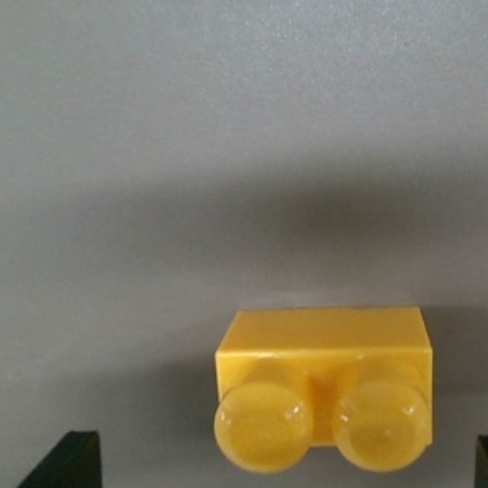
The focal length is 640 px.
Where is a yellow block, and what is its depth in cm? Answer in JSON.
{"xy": [310, 377], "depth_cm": 18.5}
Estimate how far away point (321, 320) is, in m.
0.21
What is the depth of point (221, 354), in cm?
18.5
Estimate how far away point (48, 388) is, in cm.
22.3
